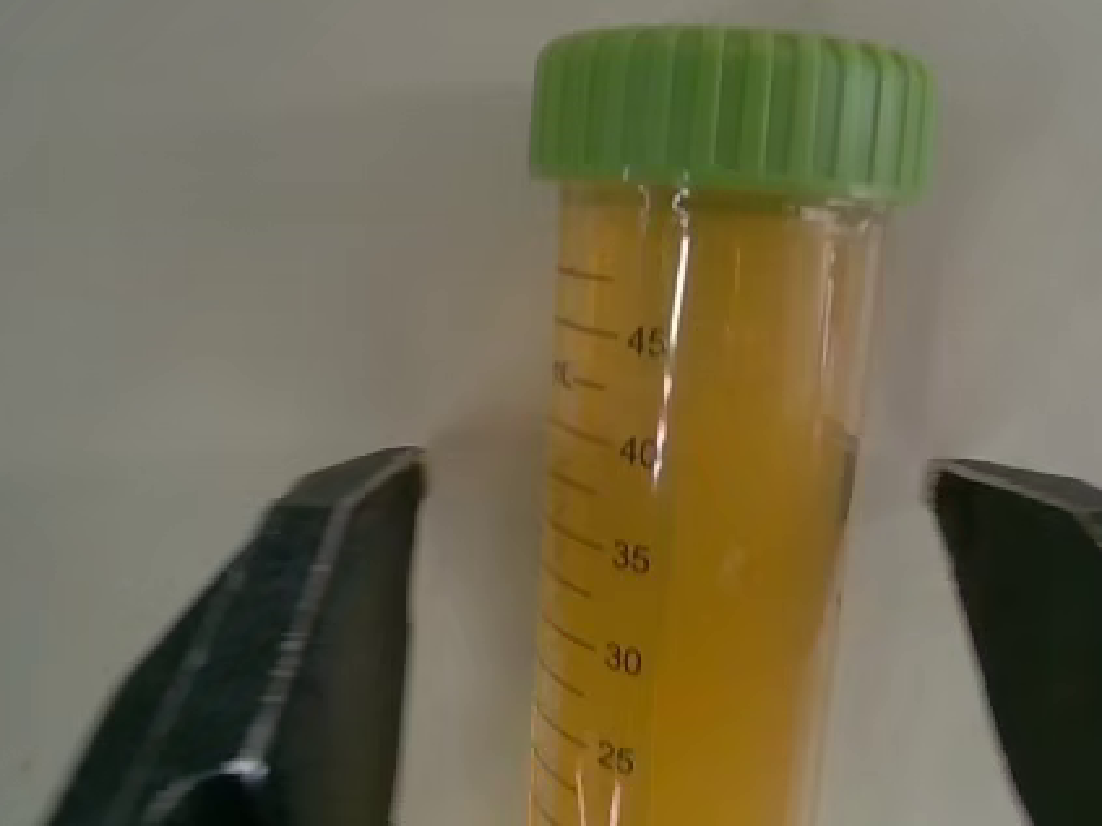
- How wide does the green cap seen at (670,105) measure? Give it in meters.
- Approximately 0.013 m.
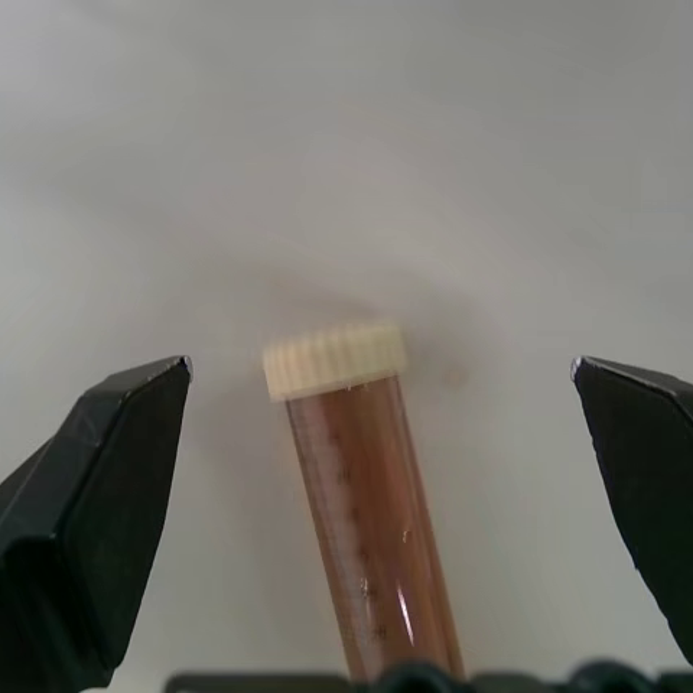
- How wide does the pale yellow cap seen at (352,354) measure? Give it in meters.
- Approximately 0.013 m.
